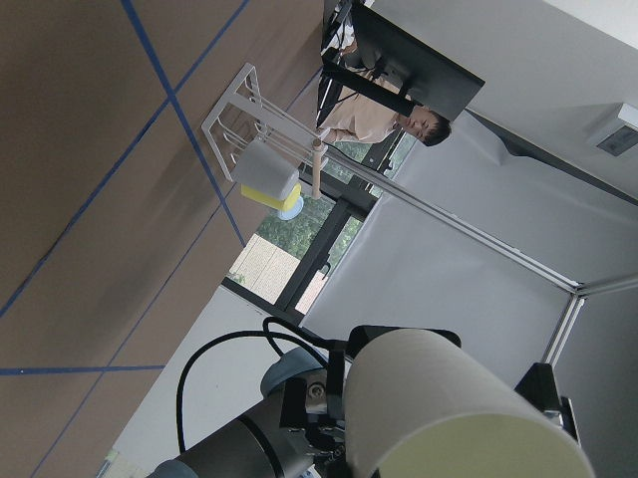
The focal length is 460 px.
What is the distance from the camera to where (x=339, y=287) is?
2.681m

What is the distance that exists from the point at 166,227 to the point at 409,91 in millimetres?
802

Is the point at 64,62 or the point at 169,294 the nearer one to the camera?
the point at 64,62

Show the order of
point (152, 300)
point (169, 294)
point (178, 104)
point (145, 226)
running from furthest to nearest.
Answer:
point (169, 294) → point (152, 300) → point (145, 226) → point (178, 104)

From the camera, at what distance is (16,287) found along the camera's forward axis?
1.670 ft

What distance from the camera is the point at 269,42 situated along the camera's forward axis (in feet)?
2.512

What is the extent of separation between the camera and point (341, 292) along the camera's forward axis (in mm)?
2673

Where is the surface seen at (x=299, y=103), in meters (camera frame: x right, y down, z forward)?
(-0.047, -0.326, 1.088)

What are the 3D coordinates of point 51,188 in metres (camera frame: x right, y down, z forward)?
(-0.276, -0.055, 0.476)

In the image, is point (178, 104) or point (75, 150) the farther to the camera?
point (178, 104)

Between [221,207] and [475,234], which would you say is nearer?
[221,207]

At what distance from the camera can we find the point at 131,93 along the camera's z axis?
1.678 ft

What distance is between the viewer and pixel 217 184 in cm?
89.6

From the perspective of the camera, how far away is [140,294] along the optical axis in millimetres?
837

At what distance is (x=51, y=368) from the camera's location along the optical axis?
0.677 meters

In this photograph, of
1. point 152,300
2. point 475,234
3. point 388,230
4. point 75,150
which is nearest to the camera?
point 75,150

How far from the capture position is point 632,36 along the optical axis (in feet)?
6.551

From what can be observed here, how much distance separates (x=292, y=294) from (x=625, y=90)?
199.4 cm

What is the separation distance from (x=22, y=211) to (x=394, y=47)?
82.0 centimetres

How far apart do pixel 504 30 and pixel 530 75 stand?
11.91 inches

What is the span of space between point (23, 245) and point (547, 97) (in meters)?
2.672

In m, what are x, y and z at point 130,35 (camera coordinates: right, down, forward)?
(-0.189, -0.206, 0.461)

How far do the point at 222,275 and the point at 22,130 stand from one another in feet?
2.973
